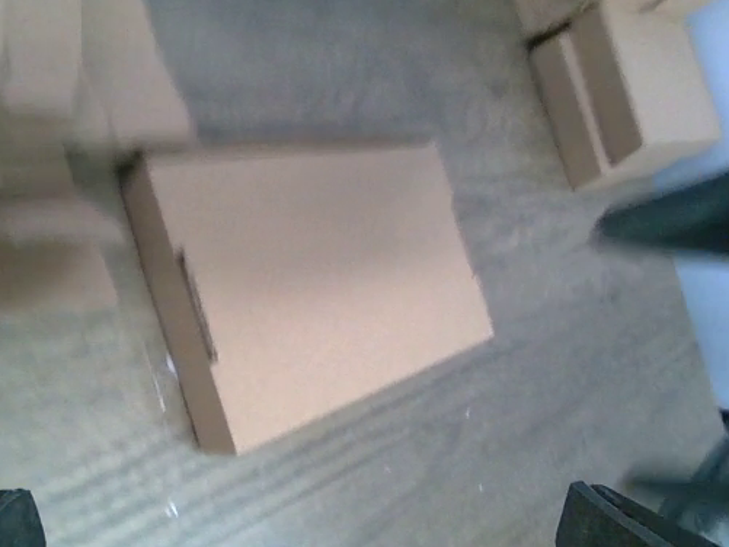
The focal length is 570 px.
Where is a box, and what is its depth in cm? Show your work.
Position in the image: (309, 272)
Edge pixels: (271, 148), (350, 403)
Span in the image = √((350 - 271)² + (403 - 148)²) = 267 px
Actual span ≈ 13.5 cm
Distance = focal length · actual span / span in the image = 570 · 13.5 / 267 = 28.8 cm
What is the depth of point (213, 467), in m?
0.27
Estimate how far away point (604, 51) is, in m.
0.49
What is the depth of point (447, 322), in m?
0.34
